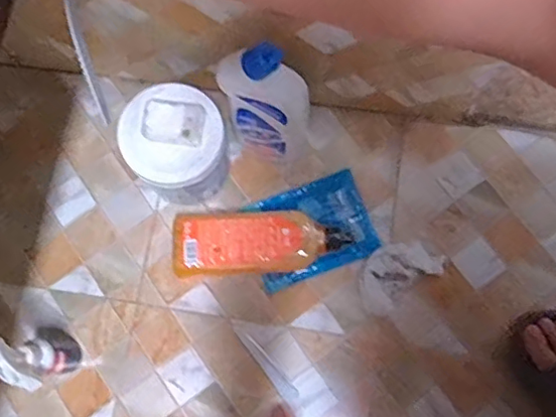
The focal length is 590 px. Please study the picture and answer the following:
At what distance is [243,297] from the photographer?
2.380ft

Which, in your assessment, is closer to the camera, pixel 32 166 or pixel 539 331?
pixel 539 331

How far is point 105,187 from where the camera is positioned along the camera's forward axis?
0.754 m

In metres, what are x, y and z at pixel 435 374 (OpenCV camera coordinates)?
(0.187, 0.196, 0.690)

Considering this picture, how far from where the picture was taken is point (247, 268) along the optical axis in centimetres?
67.9

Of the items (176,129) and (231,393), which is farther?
(231,393)

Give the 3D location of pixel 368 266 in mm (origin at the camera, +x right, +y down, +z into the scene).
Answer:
(109, 70, 707)

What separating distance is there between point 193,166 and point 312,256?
0.566 feet

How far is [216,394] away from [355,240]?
0.249 metres

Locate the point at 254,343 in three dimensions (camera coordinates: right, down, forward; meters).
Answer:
(-0.029, 0.164, 0.713)

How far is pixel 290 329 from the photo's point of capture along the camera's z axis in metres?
0.713

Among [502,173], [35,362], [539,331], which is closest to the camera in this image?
[35,362]

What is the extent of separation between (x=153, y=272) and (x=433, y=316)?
0.344m

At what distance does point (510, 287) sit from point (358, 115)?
0.948ft

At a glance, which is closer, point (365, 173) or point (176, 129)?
point (176, 129)

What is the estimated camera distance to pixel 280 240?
67.3 centimetres

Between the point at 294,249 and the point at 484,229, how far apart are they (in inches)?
9.85

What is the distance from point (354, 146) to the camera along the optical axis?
0.760 m

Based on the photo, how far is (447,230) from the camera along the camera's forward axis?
28.90 inches

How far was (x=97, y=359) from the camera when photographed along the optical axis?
71.3 cm

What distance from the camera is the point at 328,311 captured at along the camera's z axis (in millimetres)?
713

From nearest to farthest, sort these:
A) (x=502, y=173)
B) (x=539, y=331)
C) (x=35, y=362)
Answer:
(x=35, y=362)
(x=539, y=331)
(x=502, y=173)

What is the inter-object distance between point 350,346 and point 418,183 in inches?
8.86
